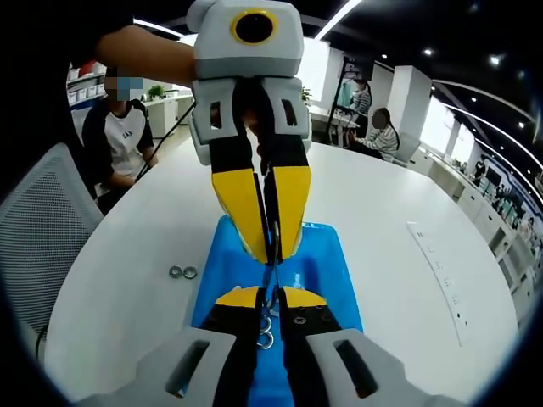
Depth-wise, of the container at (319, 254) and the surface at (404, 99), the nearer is the container at (319, 254).
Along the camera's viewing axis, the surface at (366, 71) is 113.8 cm out.
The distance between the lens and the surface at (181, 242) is 20.2 cm.
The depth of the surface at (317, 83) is 328.4 cm.
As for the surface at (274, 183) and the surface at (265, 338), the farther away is the surface at (265, 338).
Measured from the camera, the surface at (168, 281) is 15.6 cm away.
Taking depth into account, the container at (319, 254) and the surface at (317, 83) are 432.6 cm apart.
